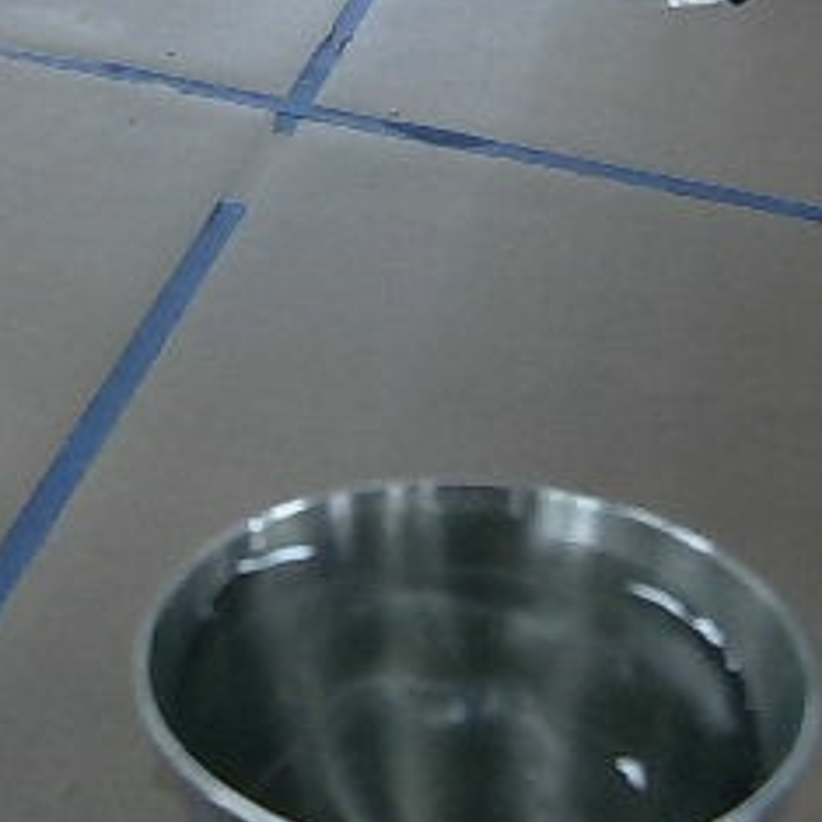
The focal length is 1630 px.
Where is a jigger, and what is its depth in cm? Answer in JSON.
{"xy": [484, 732], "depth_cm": 13.2}
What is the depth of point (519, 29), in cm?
68.6
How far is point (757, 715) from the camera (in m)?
0.117
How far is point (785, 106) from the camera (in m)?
0.648
